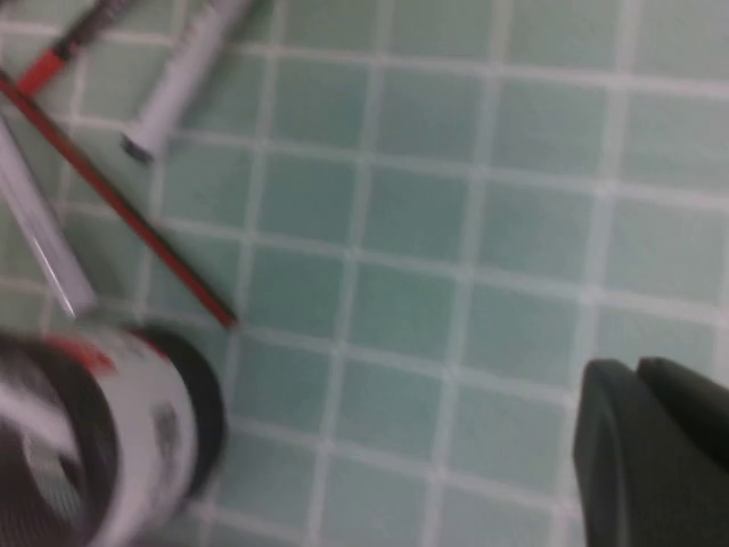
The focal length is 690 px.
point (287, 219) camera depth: 303 mm.
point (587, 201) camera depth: 271 mm.
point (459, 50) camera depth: 286 mm.
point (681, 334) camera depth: 261 mm.
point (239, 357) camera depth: 306 mm.
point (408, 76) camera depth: 292 mm.
